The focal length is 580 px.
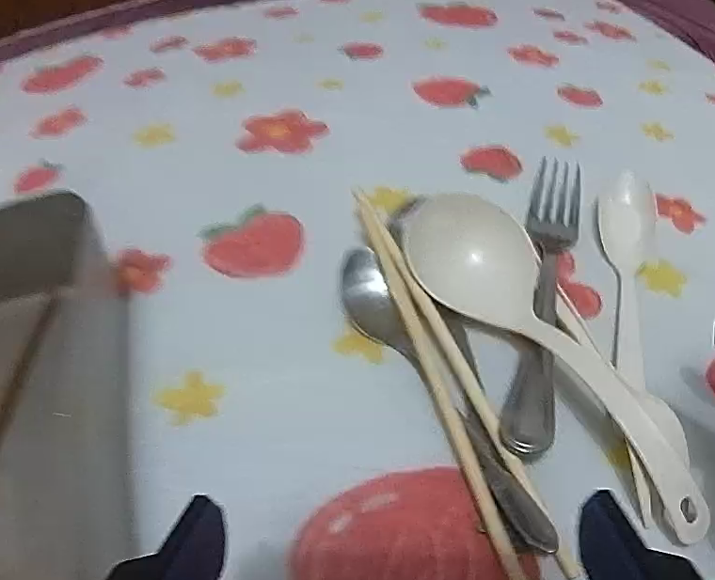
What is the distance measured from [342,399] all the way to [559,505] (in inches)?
3.44

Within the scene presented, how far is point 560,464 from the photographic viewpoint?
0.621 ft

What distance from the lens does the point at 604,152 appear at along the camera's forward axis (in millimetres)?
340

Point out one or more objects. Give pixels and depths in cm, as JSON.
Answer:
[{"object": "metal tray", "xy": [104, 315], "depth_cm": 20.7}, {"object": "metal fork", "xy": [551, 211], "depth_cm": 29.1}, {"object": "small white spoon", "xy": [627, 211], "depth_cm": 27.4}, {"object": "metal spoon", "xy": [368, 287], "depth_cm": 23.6}, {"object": "large white spoon", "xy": [471, 258], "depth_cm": 23.8}]

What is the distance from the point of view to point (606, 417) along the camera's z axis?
7.94 inches

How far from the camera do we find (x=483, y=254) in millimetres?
239

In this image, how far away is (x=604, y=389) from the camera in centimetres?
18.4

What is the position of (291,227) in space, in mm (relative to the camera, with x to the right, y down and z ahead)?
(-33, -31, 285)

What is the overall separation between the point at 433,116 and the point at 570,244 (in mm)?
144

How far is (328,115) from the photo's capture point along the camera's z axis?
1.208 feet

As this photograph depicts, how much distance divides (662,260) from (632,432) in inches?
5.09

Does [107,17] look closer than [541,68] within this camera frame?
No

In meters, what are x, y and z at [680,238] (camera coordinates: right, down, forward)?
(0.174, -0.032, 0.279)

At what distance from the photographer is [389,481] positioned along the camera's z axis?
0.19 m

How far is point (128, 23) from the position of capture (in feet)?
2.97

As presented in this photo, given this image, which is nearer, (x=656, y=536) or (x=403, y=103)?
(x=656, y=536)

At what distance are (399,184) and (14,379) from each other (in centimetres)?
21.5

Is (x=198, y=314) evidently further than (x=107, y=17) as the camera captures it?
No
